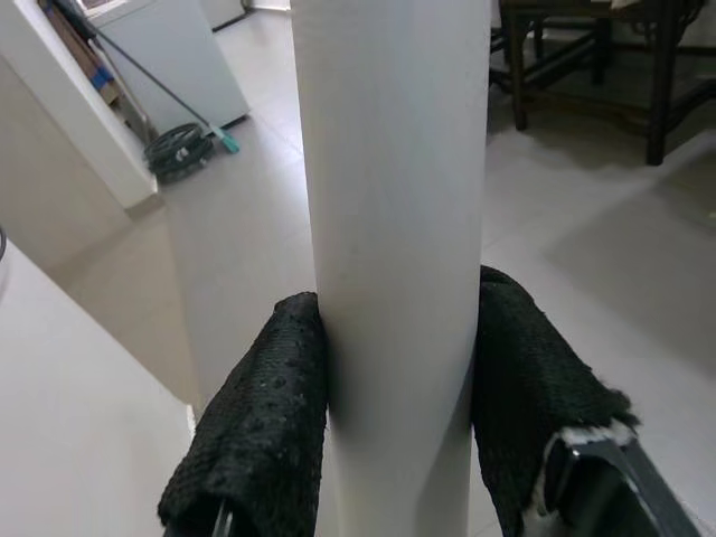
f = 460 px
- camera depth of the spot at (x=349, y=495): 3.6 in
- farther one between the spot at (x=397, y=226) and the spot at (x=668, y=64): the spot at (x=668, y=64)
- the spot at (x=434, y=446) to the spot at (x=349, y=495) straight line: 0.9 in
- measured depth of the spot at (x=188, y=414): 39.2 in
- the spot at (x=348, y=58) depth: 2.4 in
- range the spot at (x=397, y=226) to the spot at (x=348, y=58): 0.9 in
